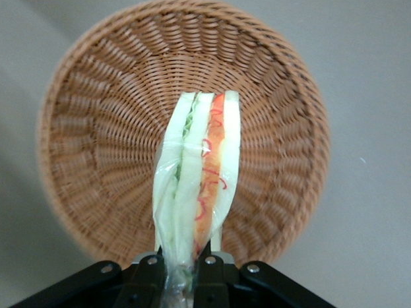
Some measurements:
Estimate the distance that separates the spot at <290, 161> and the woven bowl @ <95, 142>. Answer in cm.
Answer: The distance is about 22.6 cm.
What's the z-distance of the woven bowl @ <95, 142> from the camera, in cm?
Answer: It's roughly 30.5 cm from the lens.
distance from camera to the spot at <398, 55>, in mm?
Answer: 283 mm or so.
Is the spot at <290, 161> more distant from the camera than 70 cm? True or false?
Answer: False
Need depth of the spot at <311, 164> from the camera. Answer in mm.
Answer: Maybe 251 mm.
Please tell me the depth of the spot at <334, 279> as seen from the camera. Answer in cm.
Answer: That's 31.8 cm.
